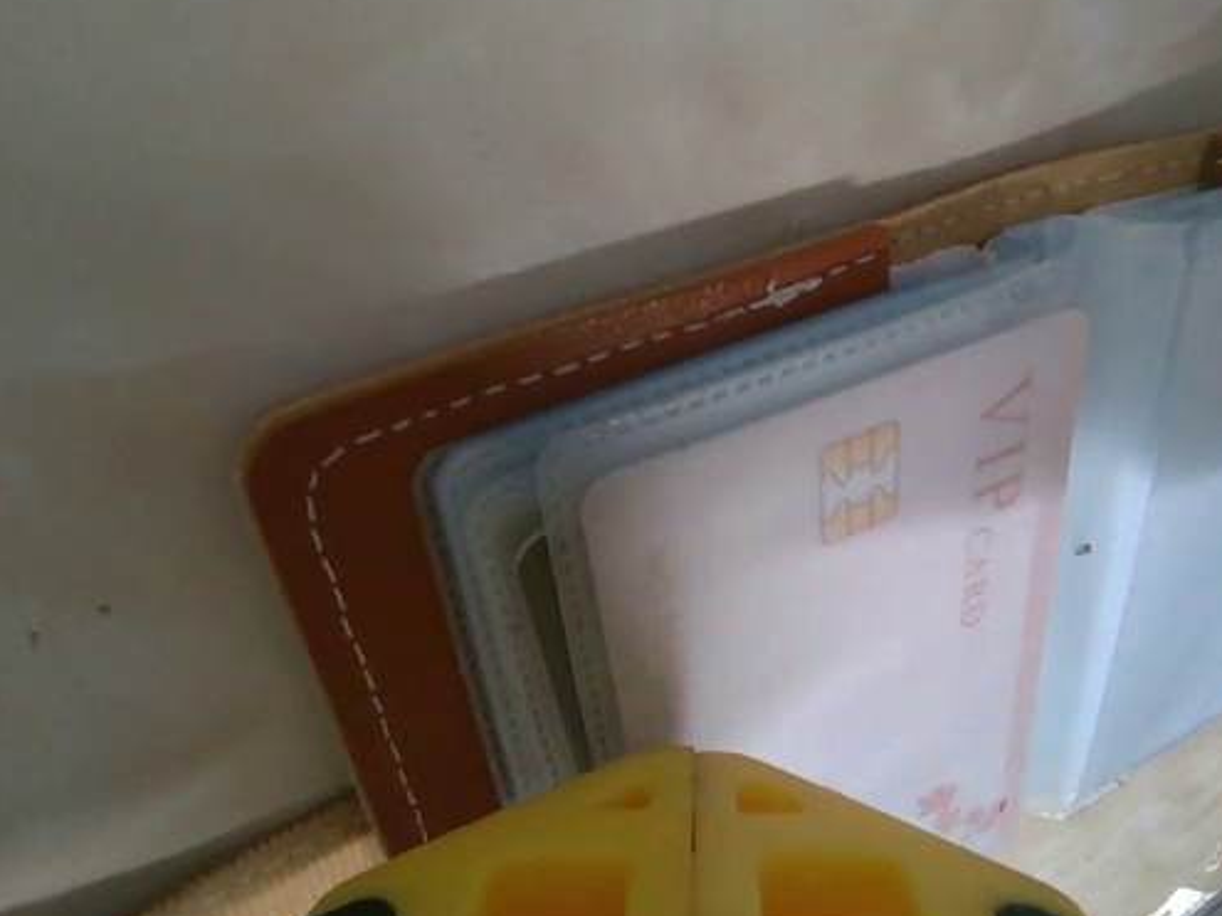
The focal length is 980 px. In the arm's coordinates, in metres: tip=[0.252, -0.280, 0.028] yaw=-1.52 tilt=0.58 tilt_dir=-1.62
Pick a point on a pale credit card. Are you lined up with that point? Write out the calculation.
Pale credit card: pixel (828, 586)
Where the gripper would land: (620, 707)
Offset right in the image ~ 0.015 m
Offset up in the image ~ 0.019 m
Image right, in the arm's axes = (cos(yaw), sin(yaw)) = (cos(-1.52), sin(-1.52)) = (0.051, -0.999)
Image up, in the arm's axes = (-sin(yaw), cos(yaw)) = (0.999, 0.051)
Move = offset right * image right + offset up * image up = 0.015 * (0.051, -0.999) + 0.019 * (0.999, 0.051) = (0.020, -0.014) m
Target = tip + move = (0.252, -0.280) + (0.020, -0.014) = (0.272, -0.294) m
Distance to move = sqrt(0.020**2 + (-0.014)**2) = 0.024 m
Lined up (within 0.02 m)? 0.024 >= 0.02, so no
